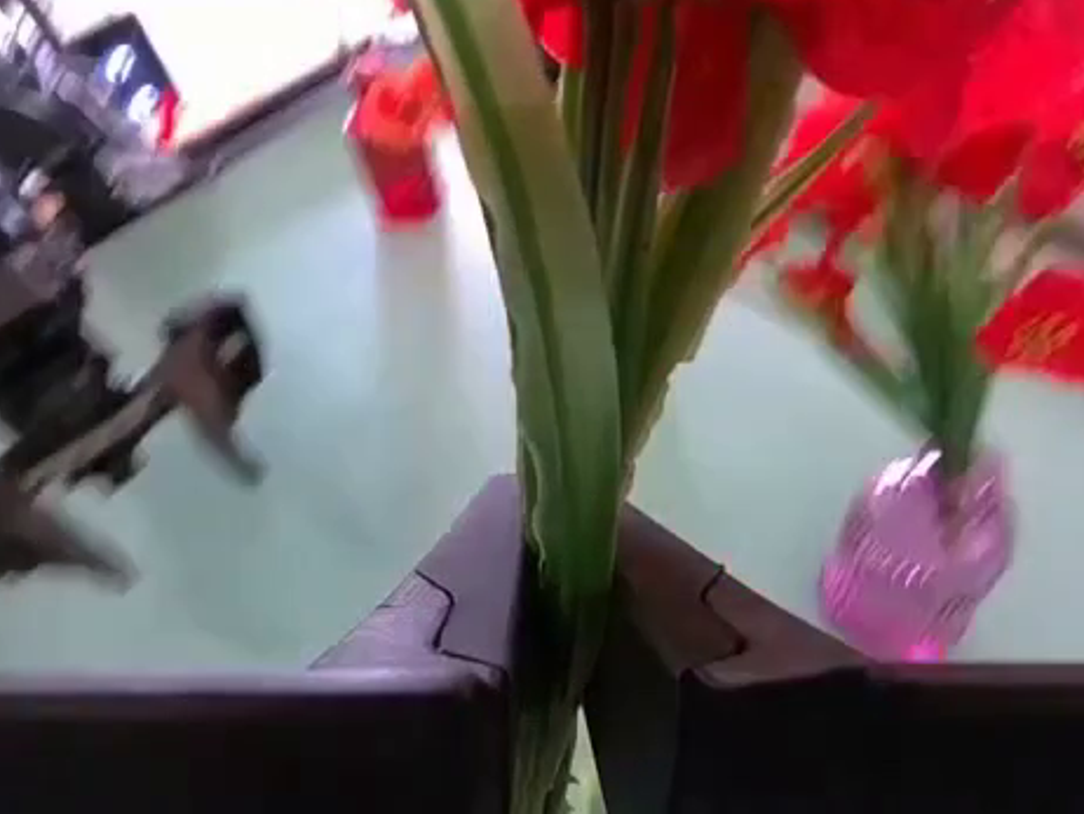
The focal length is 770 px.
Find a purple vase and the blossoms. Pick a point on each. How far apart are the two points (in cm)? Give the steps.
Purple vase: pixel (911, 554), depth ≈ 29.8 cm
Blossoms: pixel (841, 38), depth ≈ 7.6 cm
Difference in the image plane ≈ 16.7 cm
Depth difference = 29.8 − 7.6 = 22.2 cm
Straight-line distance = √(difference in the image plane² + depth difference²) = √(16.7² + 22.2²) = 27.8 cm
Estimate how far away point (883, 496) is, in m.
0.32
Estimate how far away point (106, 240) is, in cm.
70.3
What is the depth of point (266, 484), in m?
0.49
